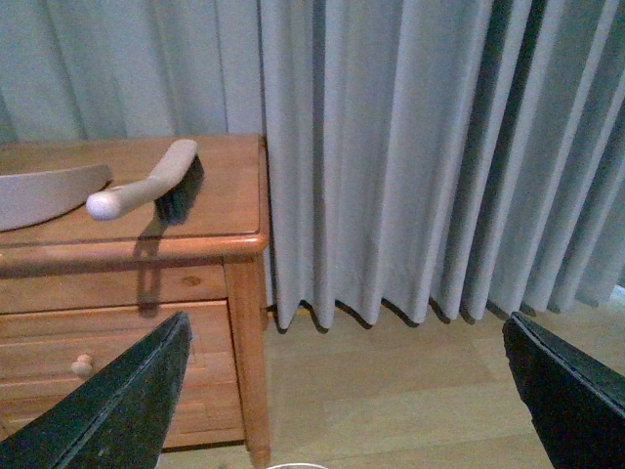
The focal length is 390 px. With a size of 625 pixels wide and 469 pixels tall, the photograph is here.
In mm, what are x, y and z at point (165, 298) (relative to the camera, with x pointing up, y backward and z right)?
(-74, -481, -182)

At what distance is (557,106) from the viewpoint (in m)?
0.800

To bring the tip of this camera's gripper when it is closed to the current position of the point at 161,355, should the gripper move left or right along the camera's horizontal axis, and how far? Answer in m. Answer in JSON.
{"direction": "left", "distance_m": 0.041}

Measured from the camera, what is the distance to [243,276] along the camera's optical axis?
18.51 inches

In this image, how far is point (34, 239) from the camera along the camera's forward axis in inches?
17.13

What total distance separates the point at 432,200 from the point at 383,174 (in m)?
0.140

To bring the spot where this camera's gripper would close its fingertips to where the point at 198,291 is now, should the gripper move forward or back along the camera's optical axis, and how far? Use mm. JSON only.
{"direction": "forward", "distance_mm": 381}

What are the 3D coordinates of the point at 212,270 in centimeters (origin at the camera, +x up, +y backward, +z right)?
(-3.7, -46.5, -12.0)

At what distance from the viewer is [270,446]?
742 mm

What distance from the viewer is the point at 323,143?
76.9 cm

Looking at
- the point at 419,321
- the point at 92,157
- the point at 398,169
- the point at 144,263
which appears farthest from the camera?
the point at 419,321

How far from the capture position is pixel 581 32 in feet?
2.366

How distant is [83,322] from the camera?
485 mm

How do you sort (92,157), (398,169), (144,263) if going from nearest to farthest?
1. (144,263)
2. (92,157)
3. (398,169)

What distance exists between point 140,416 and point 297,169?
78.8 cm

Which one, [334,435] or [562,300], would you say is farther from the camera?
[562,300]

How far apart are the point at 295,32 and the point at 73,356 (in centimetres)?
63.3

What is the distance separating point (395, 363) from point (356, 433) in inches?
8.19

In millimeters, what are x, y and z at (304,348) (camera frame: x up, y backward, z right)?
(-273, -969, -21)

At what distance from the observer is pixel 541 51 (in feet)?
2.335

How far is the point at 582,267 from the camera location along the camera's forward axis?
108.1cm

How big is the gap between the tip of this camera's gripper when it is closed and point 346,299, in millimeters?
973

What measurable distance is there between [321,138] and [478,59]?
32.2 centimetres

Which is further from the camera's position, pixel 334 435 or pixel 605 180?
pixel 605 180

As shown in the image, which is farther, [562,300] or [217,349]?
[562,300]

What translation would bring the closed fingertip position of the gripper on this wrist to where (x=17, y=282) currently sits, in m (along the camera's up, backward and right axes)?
(-0.028, -0.339, -0.345)

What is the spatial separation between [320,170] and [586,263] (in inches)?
32.35
